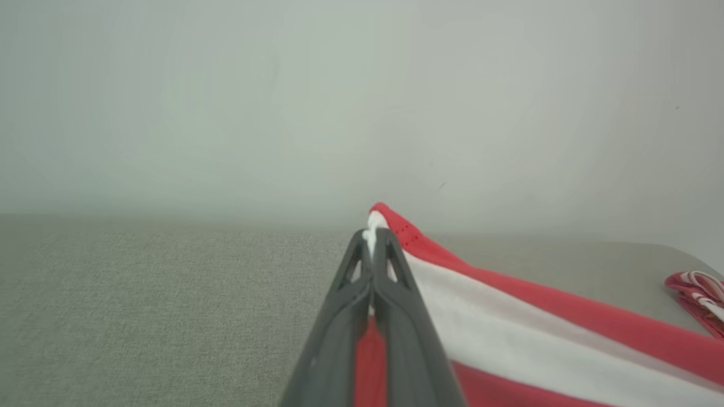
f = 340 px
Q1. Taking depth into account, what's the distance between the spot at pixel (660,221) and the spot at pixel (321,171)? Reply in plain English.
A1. Straight-line distance, the spot at pixel (660,221) to the spot at pixel (321,171): 786 mm.

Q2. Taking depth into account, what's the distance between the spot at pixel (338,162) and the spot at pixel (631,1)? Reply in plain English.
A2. Straight-line distance, the spot at pixel (338,162) to the spot at pixel (631,1): 474 mm.

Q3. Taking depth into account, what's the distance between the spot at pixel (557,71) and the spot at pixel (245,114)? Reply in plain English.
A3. Straight-line distance, the spot at pixel (557,71) to the spot at pixel (245,114): 451 mm.

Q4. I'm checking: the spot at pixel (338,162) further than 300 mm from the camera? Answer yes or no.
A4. yes

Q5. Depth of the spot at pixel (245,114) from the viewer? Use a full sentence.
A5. From where the picture was taken, the spot at pixel (245,114) is about 440 mm away.

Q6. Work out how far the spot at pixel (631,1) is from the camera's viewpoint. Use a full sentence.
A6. The estimated depth of the spot at pixel (631,1) from the camera is 466 mm.

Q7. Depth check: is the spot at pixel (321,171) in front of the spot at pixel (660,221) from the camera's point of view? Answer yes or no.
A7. yes

